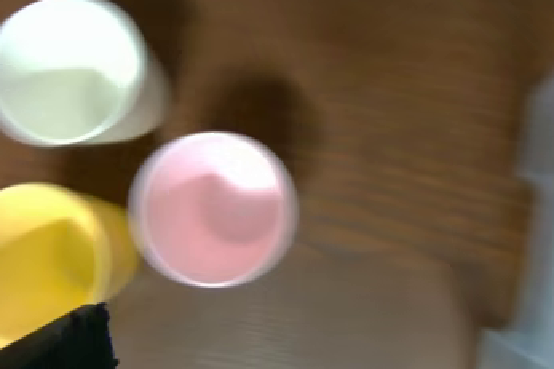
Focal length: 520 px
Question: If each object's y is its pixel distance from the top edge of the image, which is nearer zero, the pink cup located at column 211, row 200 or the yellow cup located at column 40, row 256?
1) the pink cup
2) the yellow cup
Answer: 1) the pink cup

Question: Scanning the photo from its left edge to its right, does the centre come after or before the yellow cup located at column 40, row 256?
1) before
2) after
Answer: 2) after

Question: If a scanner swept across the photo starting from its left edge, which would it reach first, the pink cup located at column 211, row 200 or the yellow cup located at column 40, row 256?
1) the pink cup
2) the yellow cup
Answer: 2) the yellow cup

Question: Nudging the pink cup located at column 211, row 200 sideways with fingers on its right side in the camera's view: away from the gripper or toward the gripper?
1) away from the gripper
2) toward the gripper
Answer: 1) away from the gripper

